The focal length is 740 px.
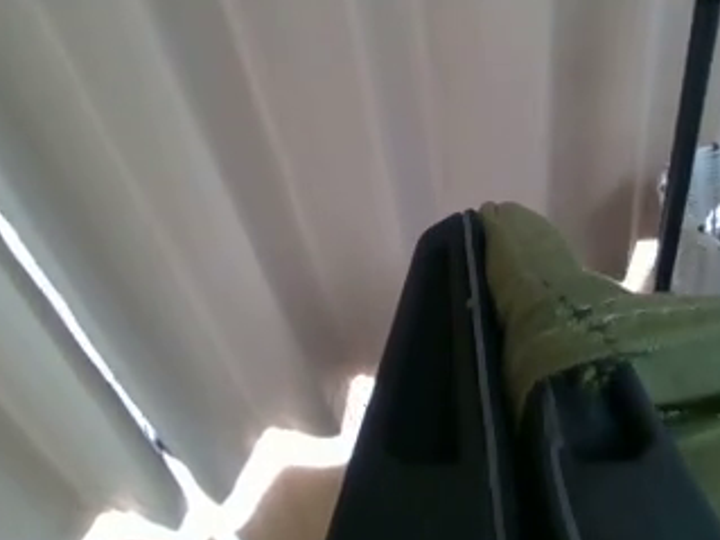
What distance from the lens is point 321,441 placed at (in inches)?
44.13

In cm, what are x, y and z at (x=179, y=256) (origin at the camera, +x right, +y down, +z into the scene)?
(-19.3, -1.4, 82.9)

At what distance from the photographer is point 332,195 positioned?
0.853 metres

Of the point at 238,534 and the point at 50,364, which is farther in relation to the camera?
the point at 238,534

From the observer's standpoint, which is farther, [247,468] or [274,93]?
[247,468]

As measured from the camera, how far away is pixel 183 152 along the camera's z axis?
2.416 feet

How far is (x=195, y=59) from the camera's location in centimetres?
68.5

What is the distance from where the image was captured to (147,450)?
3.231 feet

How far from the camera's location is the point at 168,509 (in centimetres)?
106.1

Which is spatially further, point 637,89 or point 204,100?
point 637,89

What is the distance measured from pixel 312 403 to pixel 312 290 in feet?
0.655

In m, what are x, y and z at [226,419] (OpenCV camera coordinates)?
(-0.178, 0.203, 1.030)

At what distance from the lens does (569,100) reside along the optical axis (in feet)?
2.975

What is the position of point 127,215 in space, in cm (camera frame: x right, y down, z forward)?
(-23.3, -5.5, 78.1)

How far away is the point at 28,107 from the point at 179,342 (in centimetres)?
34.2

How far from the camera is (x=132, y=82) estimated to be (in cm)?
68.2

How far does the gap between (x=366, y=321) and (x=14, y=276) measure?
1.424 feet

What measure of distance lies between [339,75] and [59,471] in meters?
0.639

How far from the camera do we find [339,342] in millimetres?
1024

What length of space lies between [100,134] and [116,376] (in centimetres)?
30.1

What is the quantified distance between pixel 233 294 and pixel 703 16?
57.0cm
